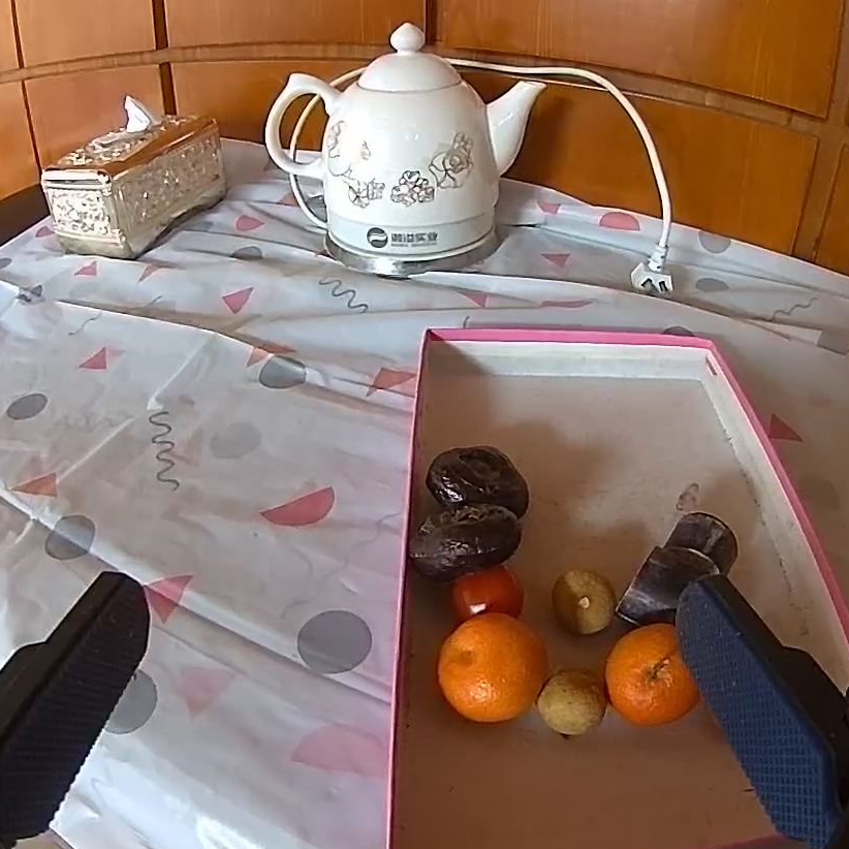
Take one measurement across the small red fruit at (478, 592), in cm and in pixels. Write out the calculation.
Actual size ≈ 2.8 cm
Edge pixels: (451, 594), (521, 590)
Apparent size = √((521 - 451)² + (594 - 590)²) = 70 px
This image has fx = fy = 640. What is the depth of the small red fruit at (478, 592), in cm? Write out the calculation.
Depth = focal length · actual size / apparent size = 640 · 2.8 / 70 = 25.6 cm
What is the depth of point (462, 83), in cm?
46.8
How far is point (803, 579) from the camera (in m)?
0.244
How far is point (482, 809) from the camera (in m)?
0.187
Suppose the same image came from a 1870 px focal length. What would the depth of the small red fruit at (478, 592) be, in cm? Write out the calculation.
Depth = focal length · actual size / apparent size = 1870 · 2.8 / 70 = 74.8 cm
